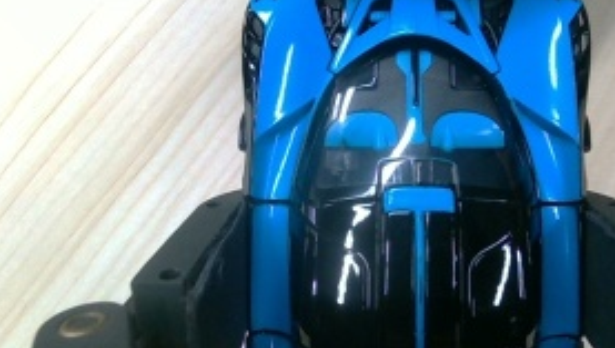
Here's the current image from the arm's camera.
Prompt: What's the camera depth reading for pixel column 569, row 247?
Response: 0.074 m

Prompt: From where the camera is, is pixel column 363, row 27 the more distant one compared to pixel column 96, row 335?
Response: Yes

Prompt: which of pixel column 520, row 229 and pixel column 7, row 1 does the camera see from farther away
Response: Pixel column 7, row 1

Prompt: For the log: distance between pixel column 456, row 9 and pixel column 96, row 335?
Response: 0.073 m

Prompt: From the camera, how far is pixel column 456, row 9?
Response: 0.082 m

